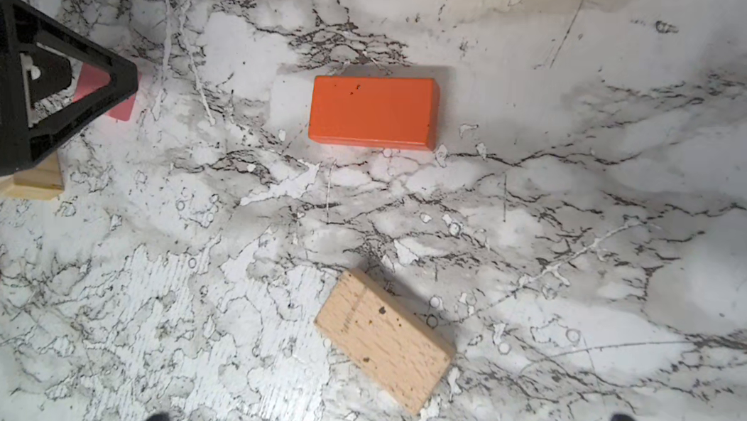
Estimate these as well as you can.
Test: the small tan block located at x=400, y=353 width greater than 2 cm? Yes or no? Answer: Yes.
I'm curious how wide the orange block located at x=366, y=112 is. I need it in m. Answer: 0.030 m.
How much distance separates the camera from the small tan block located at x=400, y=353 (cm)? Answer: 20.4 cm.
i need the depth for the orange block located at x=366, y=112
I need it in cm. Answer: 22.2 cm.
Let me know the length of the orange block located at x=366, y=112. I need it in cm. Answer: 6.2 cm.
